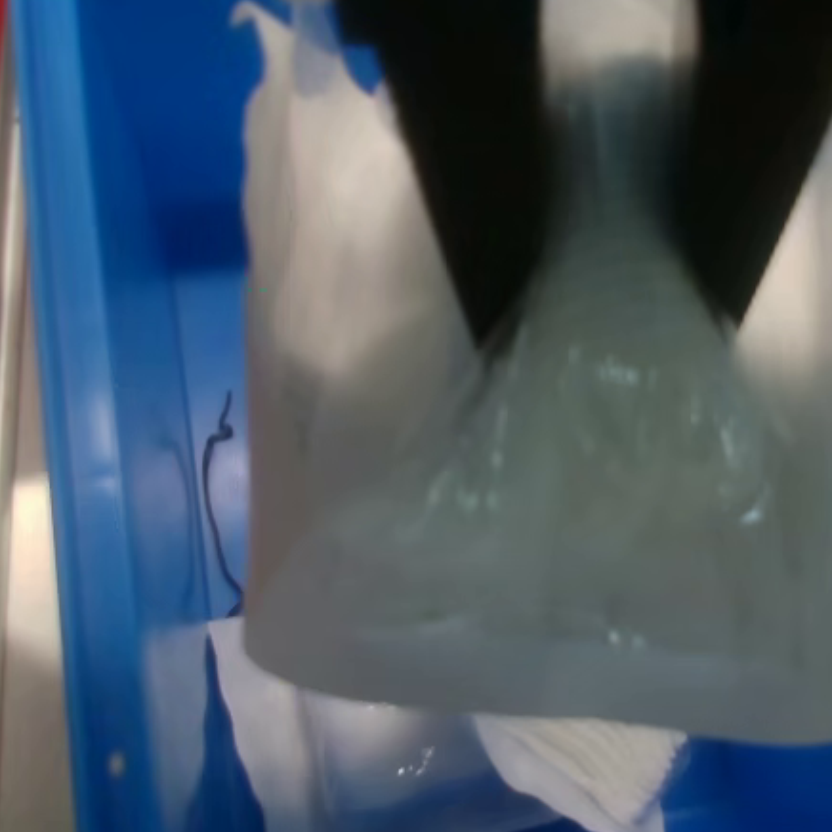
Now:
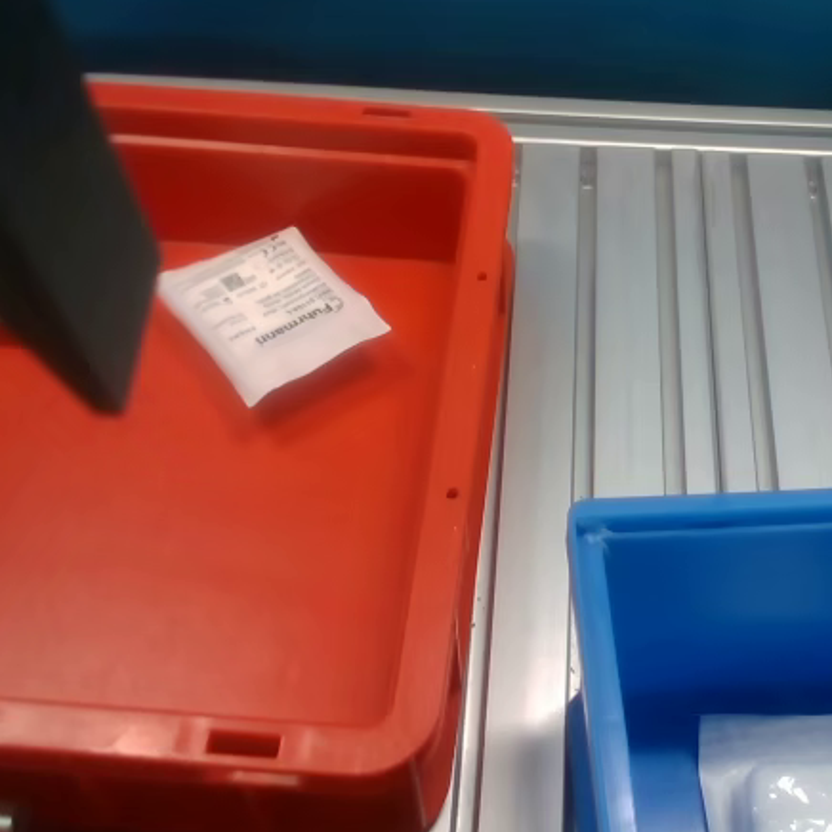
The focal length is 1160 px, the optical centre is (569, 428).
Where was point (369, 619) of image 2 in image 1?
out of view
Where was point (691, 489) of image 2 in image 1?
out of view
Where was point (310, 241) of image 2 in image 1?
out of view
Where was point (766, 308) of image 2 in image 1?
out of view
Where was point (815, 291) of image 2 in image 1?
out of view
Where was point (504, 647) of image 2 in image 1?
hidden
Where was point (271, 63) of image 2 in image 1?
out of view
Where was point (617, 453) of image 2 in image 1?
out of view
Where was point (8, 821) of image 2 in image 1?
out of view
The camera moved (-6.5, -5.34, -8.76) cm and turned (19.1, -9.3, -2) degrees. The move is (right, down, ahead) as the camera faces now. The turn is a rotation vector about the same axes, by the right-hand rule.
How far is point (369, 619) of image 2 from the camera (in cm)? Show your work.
Match in image 1: out of view, so can't triangulate
Depth ~ 45.6 cm
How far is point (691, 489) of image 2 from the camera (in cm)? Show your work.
Match in image 1: out of view, so can't triangulate
Depth ~ 50.2 cm
